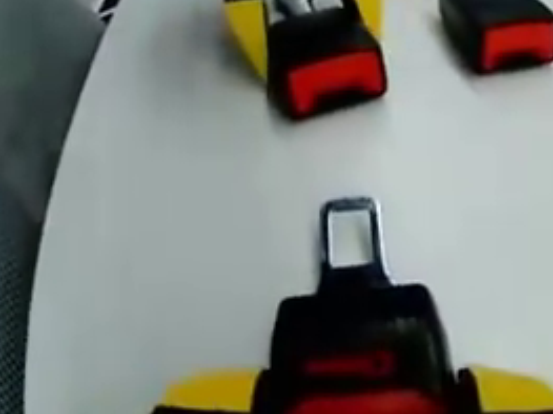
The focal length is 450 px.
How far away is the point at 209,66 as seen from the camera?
0.875 feet

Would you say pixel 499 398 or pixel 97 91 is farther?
pixel 97 91

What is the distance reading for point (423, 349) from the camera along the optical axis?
0.11 meters

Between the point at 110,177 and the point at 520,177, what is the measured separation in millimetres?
196

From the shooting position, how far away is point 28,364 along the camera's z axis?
0.16 m

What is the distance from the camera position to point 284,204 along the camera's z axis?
0.596 feet

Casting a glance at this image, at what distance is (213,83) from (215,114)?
0.104 feet

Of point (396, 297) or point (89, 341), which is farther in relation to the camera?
point (89, 341)

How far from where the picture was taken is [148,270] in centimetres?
17.8

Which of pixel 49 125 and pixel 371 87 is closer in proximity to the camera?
pixel 371 87

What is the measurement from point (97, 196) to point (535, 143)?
0.21 meters

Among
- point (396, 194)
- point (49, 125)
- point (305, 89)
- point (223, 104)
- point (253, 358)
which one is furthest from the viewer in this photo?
point (49, 125)

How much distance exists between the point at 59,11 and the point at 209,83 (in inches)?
7.18

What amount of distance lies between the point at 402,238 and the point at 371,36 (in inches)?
3.92

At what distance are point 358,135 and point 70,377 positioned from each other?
162 mm

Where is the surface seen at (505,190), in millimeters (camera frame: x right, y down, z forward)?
(89, -6, 158)

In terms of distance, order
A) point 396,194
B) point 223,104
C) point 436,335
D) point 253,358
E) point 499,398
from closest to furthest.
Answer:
point 499,398, point 436,335, point 253,358, point 396,194, point 223,104

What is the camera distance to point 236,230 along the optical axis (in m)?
0.18

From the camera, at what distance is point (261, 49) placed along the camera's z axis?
0.22 metres

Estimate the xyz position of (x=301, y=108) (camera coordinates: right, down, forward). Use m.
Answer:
(0.011, -0.045, 0.201)

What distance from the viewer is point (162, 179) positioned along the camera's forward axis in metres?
0.21

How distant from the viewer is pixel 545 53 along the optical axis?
0.607 ft

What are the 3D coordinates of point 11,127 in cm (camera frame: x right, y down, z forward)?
(-17.6, -4.8, 25.1)
